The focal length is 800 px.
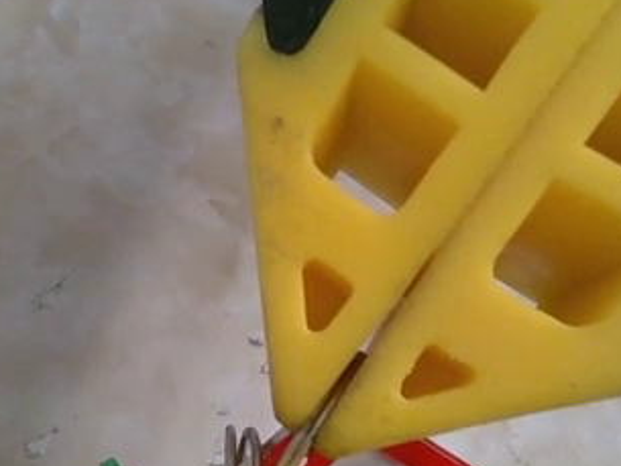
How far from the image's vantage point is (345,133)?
0.08 metres

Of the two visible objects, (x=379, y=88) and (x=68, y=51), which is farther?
(x=68, y=51)

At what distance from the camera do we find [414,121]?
0.240 feet

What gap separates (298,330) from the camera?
2.90 inches

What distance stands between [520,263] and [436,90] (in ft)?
0.08

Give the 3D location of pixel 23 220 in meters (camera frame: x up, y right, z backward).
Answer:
(0.004, -0.101, -0.275)

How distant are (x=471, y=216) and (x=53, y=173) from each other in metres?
0.25

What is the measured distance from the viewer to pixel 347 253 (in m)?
0.07

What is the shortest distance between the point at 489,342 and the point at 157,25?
318mm

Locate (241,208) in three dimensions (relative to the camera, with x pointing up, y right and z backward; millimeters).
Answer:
(9, -27, -307)

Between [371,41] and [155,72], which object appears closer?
[371,41]

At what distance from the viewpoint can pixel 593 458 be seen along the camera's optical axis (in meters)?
0.28

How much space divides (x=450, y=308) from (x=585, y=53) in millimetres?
23

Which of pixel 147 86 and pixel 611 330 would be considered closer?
pixel 611 330

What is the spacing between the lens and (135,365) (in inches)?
9.95

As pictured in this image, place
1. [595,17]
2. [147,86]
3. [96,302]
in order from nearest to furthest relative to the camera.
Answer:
[595,17] → [96,302] → [147,86]

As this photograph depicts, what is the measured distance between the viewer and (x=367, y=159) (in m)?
0.09

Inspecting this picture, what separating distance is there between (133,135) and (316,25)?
25.4cm

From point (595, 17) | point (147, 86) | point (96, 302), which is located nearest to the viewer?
point (595, 17)

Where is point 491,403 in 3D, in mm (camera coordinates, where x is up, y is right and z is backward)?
(-15, 16, -71)

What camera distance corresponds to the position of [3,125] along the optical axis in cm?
29.9

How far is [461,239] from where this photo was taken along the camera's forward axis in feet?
0.23
